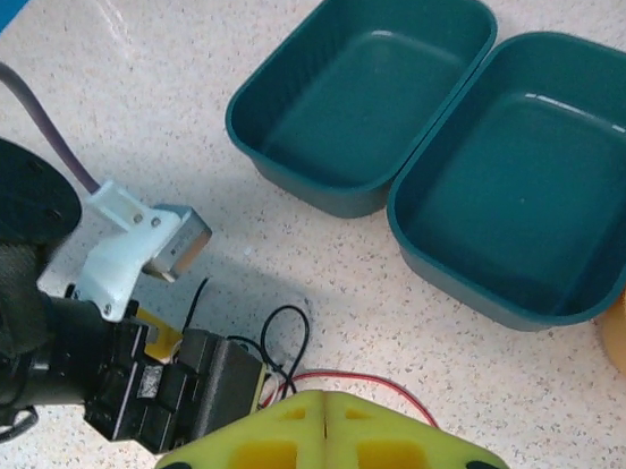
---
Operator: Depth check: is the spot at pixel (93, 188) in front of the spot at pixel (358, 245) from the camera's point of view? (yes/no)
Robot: yes
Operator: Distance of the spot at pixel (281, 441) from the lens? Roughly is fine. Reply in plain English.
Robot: That's 0.07 metres.
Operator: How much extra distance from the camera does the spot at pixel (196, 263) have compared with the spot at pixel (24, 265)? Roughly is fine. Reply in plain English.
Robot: The spot at pixel (196, 263) sits 0.24 metres further back.
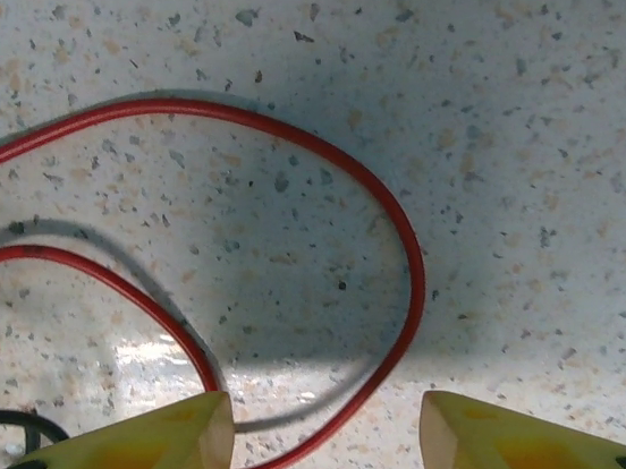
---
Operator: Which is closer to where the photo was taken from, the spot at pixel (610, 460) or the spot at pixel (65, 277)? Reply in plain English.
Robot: It's the spot at pixel (610, 460).
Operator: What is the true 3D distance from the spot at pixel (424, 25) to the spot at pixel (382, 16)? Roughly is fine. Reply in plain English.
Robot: Just about 0.01 metres.
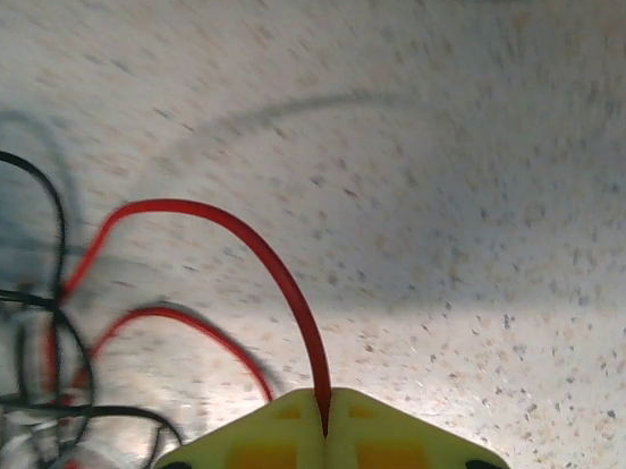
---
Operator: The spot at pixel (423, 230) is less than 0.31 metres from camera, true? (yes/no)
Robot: yes
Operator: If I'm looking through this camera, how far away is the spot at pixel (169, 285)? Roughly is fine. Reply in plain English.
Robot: Depth: 0.16 metres.
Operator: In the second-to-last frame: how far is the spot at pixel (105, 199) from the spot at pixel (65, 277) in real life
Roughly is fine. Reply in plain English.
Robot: ~0.02 metres
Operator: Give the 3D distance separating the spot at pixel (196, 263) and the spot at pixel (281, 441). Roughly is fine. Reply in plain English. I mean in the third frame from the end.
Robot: I get 0.34 metres.
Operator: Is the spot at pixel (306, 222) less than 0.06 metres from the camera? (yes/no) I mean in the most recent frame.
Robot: no
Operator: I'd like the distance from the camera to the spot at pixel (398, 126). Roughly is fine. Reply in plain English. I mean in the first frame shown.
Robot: Close to 0.43 metres.
